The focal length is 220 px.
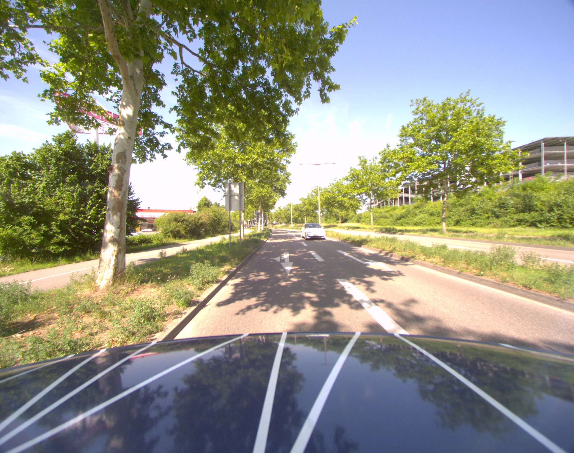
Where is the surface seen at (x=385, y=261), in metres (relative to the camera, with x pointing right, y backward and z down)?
(4.00, -8.85, 1.42)

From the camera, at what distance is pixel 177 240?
20803 mm

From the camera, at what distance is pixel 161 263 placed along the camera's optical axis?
30.9 feet

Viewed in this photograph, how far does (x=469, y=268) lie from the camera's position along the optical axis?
5874 mm

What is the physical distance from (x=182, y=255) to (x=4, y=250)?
6497 mm

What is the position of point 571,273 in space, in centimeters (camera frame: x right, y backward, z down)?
(602, -466, 100)

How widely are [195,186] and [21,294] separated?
553 inches

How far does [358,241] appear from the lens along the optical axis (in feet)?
45.3

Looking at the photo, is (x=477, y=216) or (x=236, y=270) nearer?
(x=236, y=270)

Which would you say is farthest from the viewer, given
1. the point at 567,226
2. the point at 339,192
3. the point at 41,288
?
the point at 339,192

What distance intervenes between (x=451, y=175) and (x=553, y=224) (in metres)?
11.0

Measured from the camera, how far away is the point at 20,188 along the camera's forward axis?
10.3 metres

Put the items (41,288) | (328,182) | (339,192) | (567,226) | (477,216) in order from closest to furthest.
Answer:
(41,288) < (567,226) < (477,216) < (339,192) < (328,182)

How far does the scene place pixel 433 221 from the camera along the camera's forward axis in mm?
36923

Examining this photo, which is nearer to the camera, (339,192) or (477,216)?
(477,216)

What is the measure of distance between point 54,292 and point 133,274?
1.92 metres

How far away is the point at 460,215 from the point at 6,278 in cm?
4478

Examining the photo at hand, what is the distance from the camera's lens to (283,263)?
919cm

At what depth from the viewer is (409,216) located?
150 ft

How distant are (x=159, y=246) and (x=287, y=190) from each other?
22.3m

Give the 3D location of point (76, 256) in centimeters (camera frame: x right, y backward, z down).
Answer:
(-1029, -1055, 146)

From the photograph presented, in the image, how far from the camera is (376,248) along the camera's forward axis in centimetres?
1101

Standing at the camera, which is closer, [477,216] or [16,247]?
[16,247]
